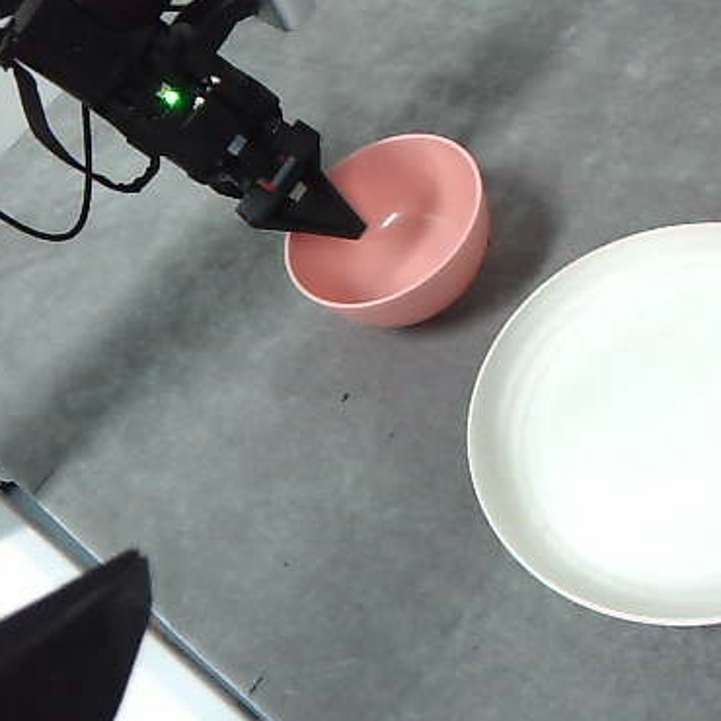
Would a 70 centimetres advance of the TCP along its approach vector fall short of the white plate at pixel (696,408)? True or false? False.
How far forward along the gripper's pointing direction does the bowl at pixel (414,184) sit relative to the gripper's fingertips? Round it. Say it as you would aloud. Forty-three centimetres.
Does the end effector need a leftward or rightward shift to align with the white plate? Right.
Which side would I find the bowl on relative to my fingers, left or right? Left.
